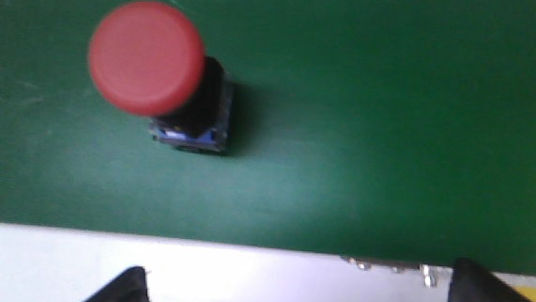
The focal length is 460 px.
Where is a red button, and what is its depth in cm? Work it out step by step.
Pixel: (146, 49)
Opposite edges: (94, 32), (198, 84)
Apparent span = √((198 - 94)² + (84 - 32)²) = 116 px
True span ≈ 3.7 cm
Depth = focal length × true span / apparent span = 460 × 3.7 / 116 = 14.7 cm
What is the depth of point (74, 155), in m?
0.22
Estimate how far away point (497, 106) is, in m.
0.22
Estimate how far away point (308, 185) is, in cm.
21.8
